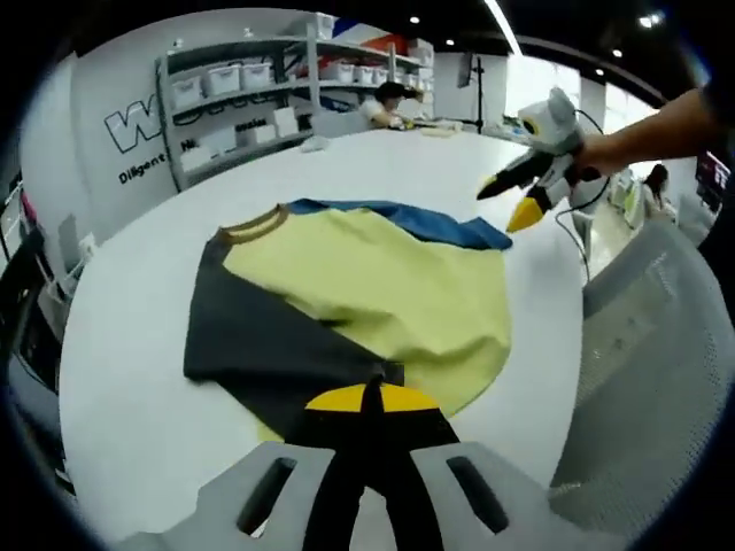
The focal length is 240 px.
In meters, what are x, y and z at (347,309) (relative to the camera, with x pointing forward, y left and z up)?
(0.210, 0.022, -0.030)

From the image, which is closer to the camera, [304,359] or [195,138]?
[304,359]

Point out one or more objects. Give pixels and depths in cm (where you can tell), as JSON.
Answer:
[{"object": "dark grey sleeve", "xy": [263, 344], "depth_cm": 19.6}, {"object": "blue sleeve", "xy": [402, 218], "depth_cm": 35.9}, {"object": "shirt", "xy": [392, 286], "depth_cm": 26.2}, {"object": "white table", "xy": [126, 344]}]

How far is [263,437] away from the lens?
14.0 centimetres

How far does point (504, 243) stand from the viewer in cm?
32.2

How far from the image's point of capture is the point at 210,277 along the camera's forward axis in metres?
0.270

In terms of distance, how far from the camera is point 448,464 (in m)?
0.053

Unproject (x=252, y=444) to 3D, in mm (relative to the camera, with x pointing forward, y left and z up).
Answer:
(135, 92, -130)

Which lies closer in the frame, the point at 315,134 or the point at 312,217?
the point at 312,217

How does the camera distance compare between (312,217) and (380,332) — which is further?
(312,217)

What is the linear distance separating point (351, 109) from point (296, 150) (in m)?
2.715

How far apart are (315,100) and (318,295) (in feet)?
8.436

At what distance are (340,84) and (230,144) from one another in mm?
1438

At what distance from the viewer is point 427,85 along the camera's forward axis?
3555 millimetres

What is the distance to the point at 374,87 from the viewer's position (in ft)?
8.720

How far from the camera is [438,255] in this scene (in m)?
0.299

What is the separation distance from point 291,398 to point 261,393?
0.089 feet

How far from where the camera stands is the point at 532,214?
223mm
